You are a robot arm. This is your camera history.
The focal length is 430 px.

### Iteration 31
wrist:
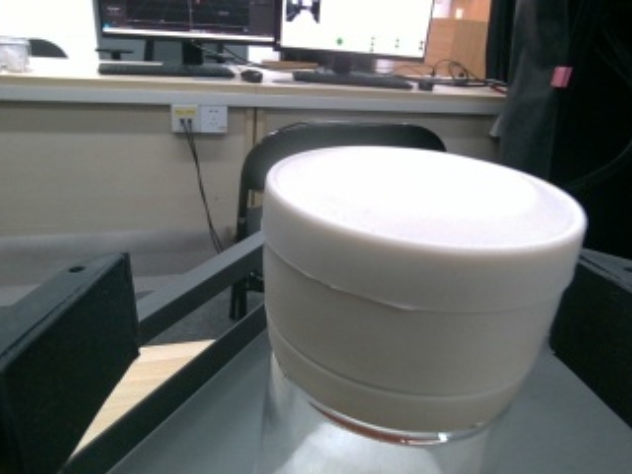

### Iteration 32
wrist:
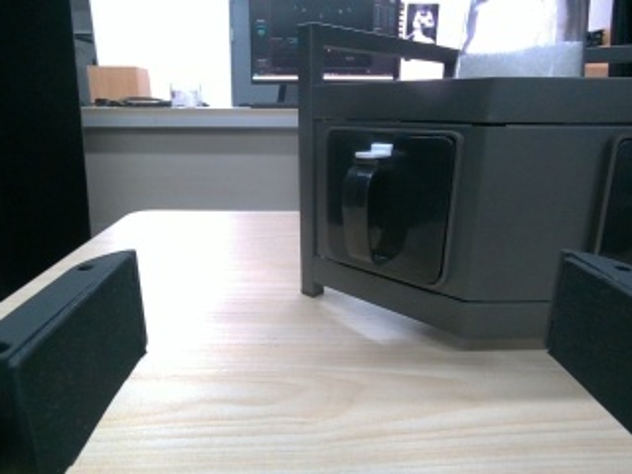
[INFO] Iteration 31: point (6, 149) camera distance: 125 centimetres

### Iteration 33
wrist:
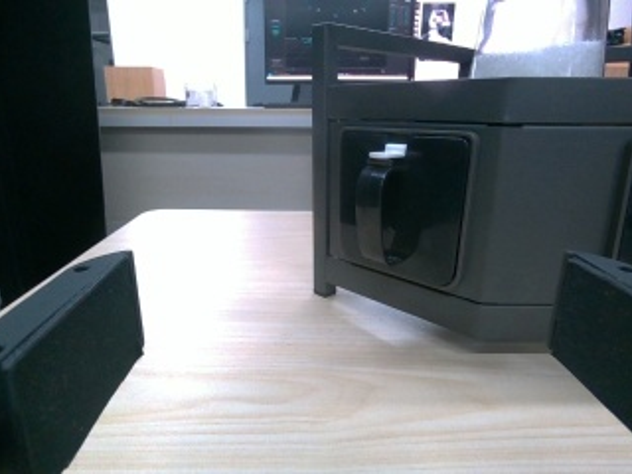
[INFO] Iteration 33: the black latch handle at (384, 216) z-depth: 18 centimetres
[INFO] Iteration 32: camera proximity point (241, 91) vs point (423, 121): point (423, 121)
